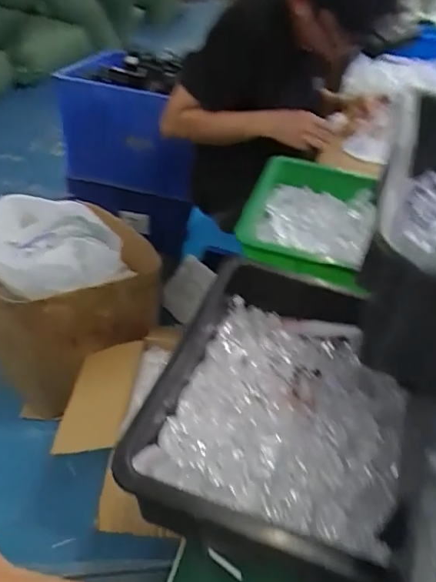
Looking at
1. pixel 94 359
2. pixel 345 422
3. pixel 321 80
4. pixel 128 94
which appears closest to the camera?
pixel 345 422

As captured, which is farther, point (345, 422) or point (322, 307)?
point (322, 307)

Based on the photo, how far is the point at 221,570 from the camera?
1.156 ft

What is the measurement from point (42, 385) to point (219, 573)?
105.4cm

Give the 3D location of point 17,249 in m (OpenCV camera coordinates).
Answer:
(-0.517, -0.108, 1.195)

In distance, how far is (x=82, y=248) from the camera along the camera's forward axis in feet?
3.98

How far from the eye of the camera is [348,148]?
0.99 m

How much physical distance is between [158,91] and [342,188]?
0.79 m

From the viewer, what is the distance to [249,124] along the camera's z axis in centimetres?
95.6

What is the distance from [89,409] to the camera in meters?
1.25

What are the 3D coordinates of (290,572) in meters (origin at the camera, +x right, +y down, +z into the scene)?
(0.055, 0.215, 0.351)

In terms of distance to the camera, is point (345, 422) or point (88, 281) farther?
point (88, 281)

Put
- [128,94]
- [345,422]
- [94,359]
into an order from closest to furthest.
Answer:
[345,422] → [94,359] → [128,94]

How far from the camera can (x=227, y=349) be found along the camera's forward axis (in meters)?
0.46

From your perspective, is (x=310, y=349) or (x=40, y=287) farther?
(x=40, y=287)

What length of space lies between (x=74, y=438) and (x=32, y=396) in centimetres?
16.9

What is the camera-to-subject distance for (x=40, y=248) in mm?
1207

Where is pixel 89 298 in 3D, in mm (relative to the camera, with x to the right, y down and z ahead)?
(-317, 18, 1144)

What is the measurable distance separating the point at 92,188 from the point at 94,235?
1.655 feet

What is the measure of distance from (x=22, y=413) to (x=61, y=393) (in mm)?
150

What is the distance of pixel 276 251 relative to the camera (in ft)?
1.72

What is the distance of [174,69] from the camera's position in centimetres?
134.5

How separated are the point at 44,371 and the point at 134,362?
27.9 centimetres
